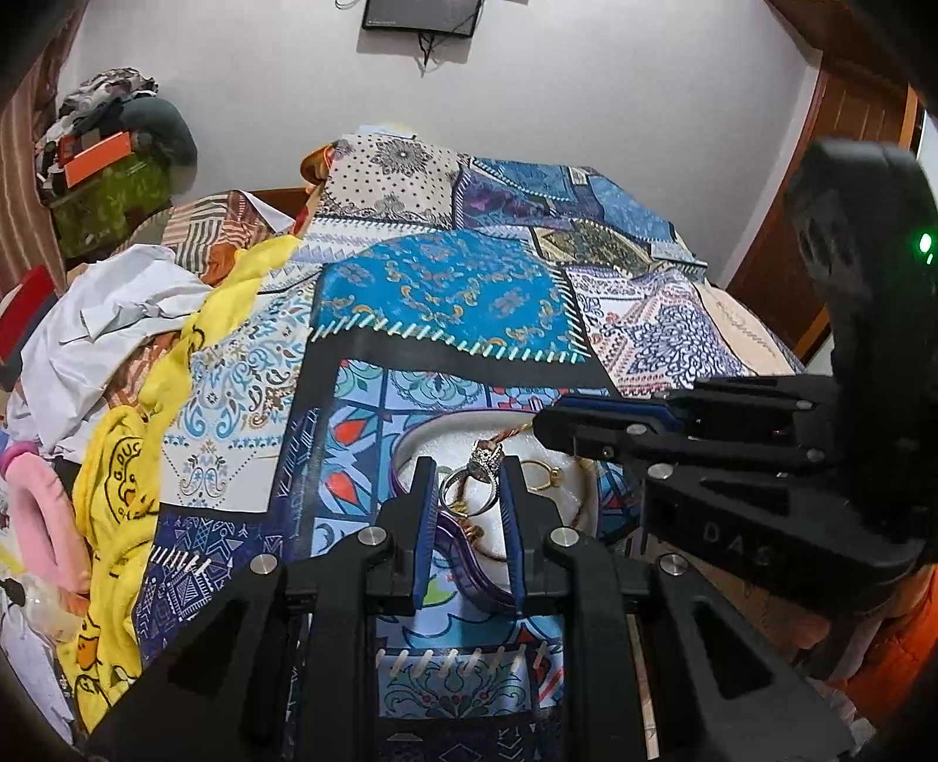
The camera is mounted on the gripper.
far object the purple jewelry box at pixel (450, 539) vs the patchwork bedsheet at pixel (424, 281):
patchwork bedsheet
